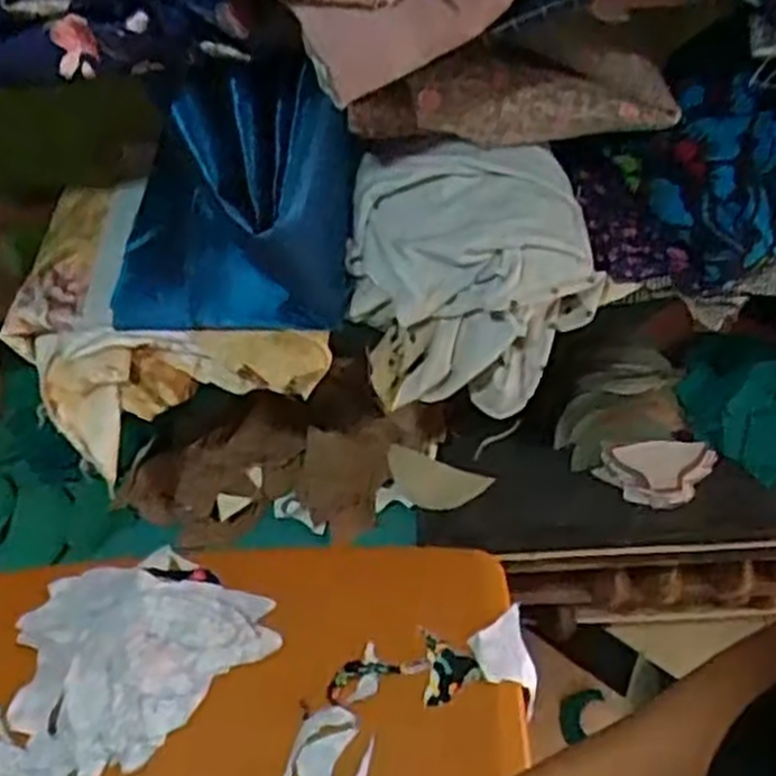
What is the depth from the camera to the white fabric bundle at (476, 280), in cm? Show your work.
Edge pixels: (495, 148), (495, 419)
Real size across the line of sight: about 21.2 cm
Size in the image = 419 - 148 = 271 px
Focal length: about 880 px
Distance = focal length * real size / size in the image = 880 * 21.2 / 271 = 68.8 cm
